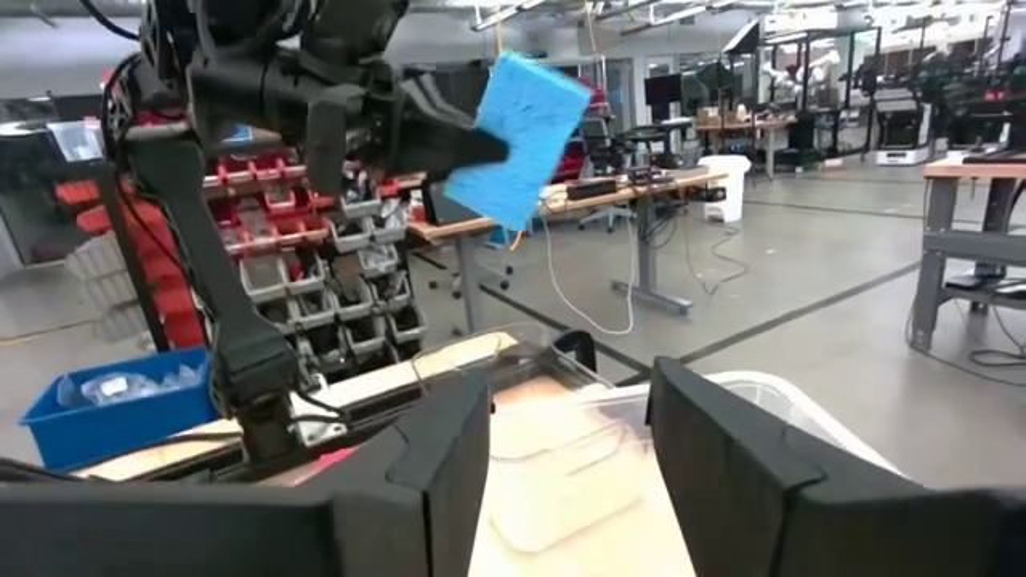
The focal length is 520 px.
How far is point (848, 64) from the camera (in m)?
5.530
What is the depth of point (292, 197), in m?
2.074
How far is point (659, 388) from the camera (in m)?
0.098
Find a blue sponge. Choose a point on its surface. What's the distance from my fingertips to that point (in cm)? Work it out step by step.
Where the fingertips would meet: pixel (566, 379), depth ≈ 10.9 cm
Blue sponge: pixel (533, 106), depth ≈ 33.1 cm
Forward = object depth − fingertip depth = 33.1 − 10.9 = 22.2 cm
Right of the fingertips ≈ 0.0 cm
Down from the fingertips ≈ -13.7 cm
Total distance = √(forward² + right² + down²) = √(22.2² + 0.0² + (-13.7)²) = 26.1 cm
